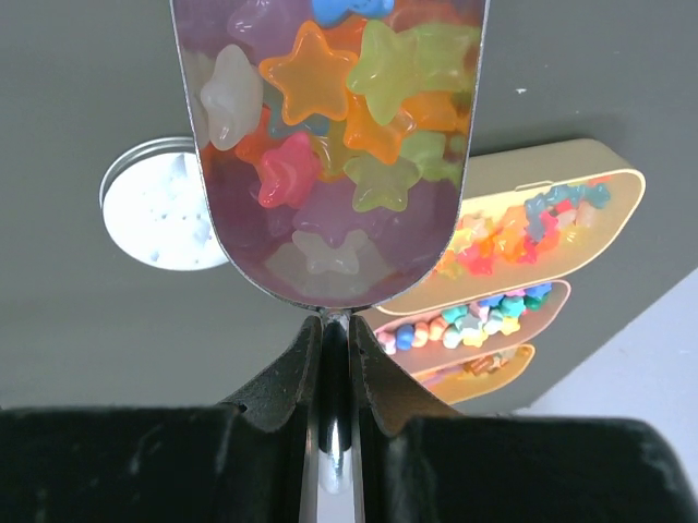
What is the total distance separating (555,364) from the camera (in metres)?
0.622

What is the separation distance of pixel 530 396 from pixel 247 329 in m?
0.553

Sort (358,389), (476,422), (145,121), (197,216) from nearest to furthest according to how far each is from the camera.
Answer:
(476,422) → (358,389) → (145,121) → (197,216)

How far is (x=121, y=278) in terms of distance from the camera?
26.1cm

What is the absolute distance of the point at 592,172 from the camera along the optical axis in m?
0.250

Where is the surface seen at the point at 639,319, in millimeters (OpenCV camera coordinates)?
(394, 74, 573)

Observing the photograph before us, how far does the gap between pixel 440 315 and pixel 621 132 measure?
20.2 centimetres

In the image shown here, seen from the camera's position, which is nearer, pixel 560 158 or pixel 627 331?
pixel 560 158

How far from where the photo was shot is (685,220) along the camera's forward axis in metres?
0.416

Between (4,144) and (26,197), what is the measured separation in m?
0.030

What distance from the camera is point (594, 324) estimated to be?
1.801 feet

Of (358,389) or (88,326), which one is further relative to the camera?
(88,326)

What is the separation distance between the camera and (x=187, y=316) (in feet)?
1.001

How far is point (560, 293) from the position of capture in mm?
366

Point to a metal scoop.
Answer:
(327, 272)

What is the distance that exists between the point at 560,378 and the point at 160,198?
66.9 cm

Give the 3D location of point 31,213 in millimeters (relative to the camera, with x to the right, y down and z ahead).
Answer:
(-159, -26, 212)

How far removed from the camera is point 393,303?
0.300 metres
